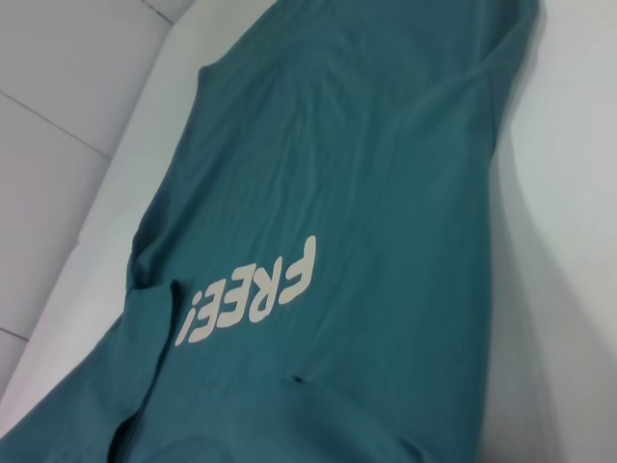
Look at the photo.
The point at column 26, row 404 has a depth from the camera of seven hundred eighty millimetres.
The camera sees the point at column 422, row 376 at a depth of two hundred seventy-three millimetres.
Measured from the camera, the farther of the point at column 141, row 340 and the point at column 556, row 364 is the point at column 141, row 340.
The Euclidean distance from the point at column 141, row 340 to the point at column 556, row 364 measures four hundred one millimetres.
